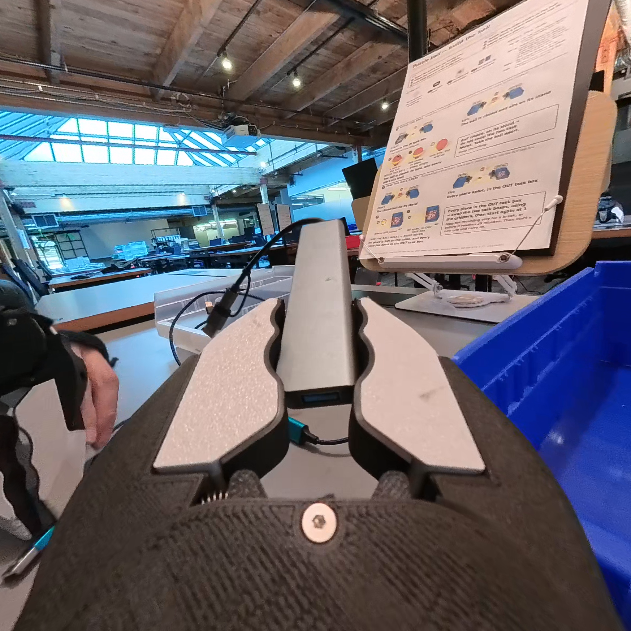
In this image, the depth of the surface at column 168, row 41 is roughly 385 cm.
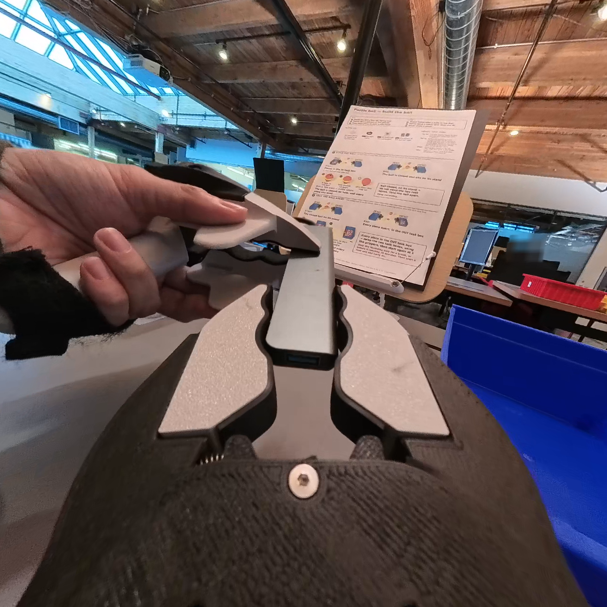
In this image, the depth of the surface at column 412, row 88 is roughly 342 cm.
